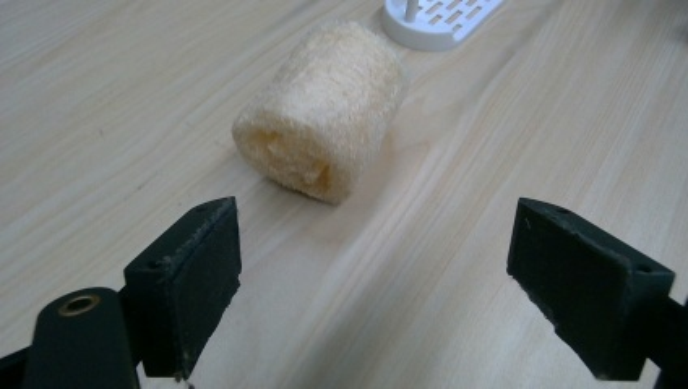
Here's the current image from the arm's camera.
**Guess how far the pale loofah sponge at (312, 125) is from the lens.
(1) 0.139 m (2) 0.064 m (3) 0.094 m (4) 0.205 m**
1

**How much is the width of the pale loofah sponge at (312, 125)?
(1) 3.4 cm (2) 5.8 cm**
2

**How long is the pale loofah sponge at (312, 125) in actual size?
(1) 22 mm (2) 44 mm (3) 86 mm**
3

